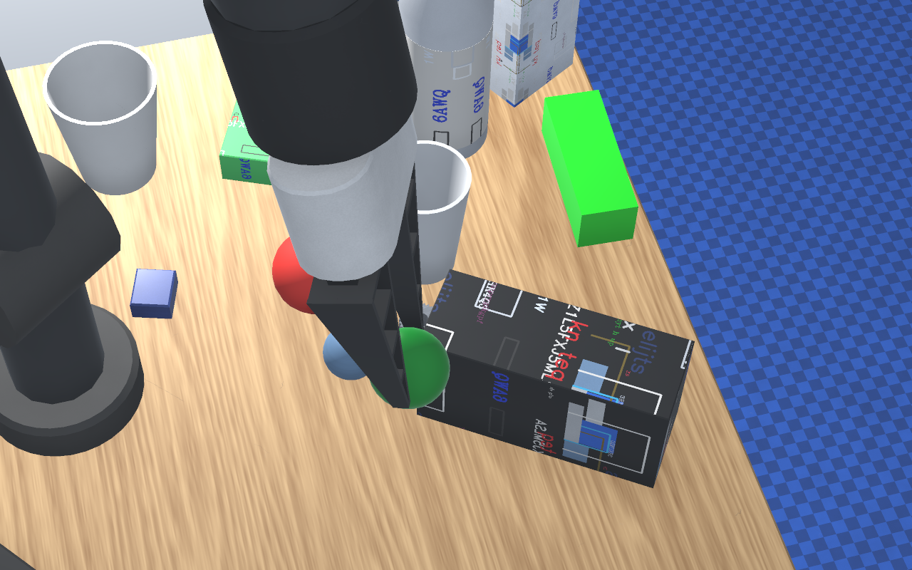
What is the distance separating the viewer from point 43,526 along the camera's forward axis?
113.4 cm

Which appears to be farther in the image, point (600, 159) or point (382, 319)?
point (600, 159)

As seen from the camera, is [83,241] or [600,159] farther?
[600,159]

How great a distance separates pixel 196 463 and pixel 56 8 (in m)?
0.814

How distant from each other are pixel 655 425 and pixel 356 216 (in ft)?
1.536

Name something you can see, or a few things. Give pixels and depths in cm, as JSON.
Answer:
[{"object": "cup", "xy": [106, 96], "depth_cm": 129.4}, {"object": "block", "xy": [588, 168], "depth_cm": 127.0}]

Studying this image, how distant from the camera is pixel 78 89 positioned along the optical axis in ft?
4.186

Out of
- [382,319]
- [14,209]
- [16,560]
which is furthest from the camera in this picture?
[16,560]

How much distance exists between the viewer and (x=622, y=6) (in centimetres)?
273.7

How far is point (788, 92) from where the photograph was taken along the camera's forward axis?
2.636 metres

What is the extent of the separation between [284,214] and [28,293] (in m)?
0.388

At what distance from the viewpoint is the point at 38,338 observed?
1085 millimetres

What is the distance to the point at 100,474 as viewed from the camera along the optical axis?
3.796 ft

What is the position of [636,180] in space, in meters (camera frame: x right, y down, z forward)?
(0.270, -0.156, 2.529)

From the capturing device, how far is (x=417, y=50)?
1.229 metres

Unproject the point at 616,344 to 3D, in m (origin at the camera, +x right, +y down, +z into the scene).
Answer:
(0.106, 0.039, 1.116)

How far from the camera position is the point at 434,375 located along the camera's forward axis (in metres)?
0.807

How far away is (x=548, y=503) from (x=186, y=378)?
0.272m
